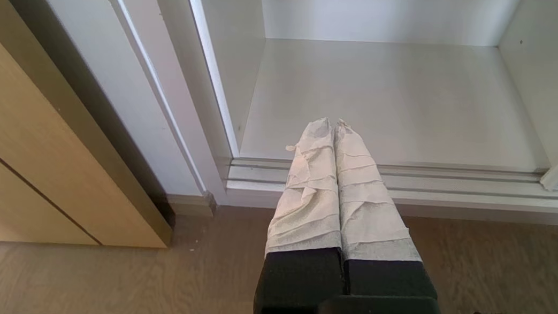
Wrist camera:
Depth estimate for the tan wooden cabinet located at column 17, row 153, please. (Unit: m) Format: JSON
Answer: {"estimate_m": 0.520}
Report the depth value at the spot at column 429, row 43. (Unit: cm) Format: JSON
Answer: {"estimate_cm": 111.0}
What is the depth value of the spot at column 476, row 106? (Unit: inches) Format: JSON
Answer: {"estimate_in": 36.7}
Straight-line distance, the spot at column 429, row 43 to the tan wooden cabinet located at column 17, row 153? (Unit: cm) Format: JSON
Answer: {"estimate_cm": 111.5}
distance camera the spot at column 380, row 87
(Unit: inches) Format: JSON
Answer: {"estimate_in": 39.2}
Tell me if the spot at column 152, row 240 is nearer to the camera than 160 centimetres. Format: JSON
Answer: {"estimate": true}
